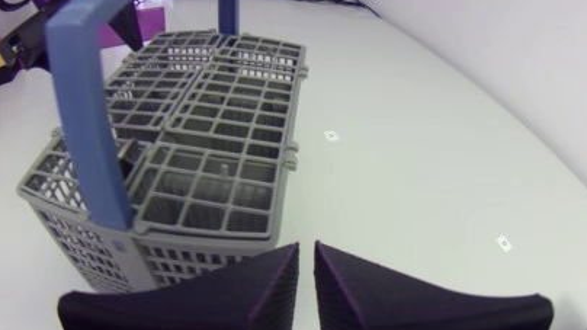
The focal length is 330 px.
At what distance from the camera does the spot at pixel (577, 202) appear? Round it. 14 inches
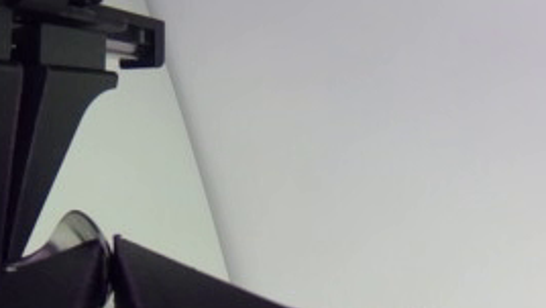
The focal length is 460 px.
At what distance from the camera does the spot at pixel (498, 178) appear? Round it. 21 inches
